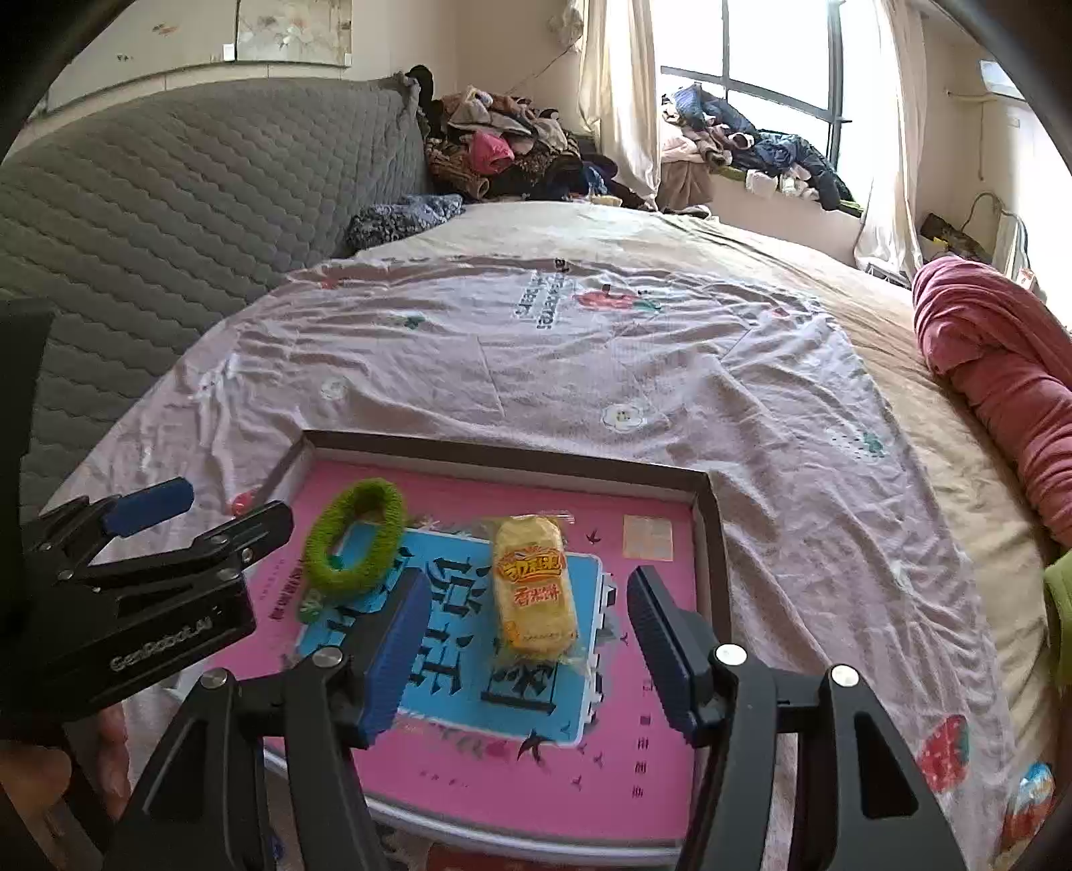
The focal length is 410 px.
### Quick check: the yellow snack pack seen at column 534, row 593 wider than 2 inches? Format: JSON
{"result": false}

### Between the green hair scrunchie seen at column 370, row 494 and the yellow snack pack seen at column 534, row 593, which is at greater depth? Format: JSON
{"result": "green hair scrunchie"}

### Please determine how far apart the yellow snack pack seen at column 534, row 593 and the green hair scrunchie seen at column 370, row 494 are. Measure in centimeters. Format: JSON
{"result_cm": 13.3}

